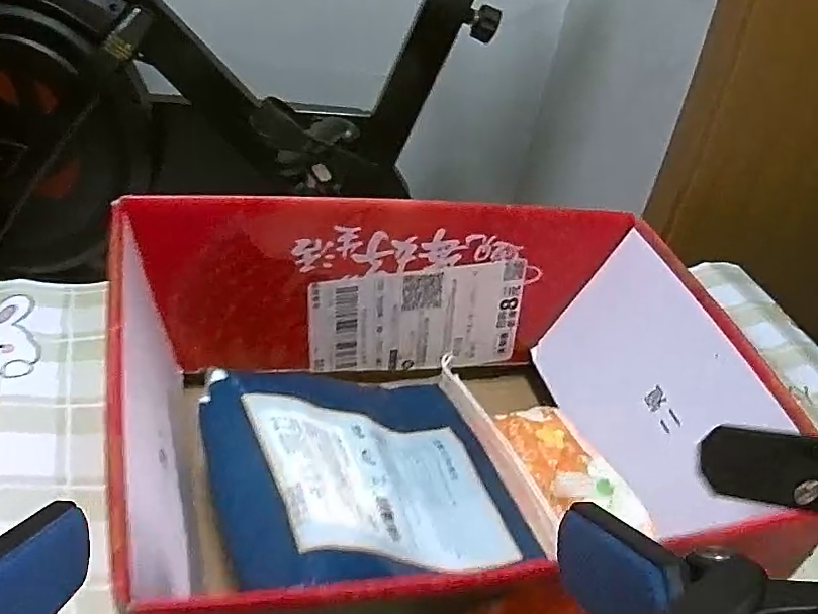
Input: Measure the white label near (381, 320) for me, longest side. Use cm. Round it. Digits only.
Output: 13
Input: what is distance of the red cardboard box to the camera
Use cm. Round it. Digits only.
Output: 42
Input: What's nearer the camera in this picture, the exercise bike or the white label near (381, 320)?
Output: white label
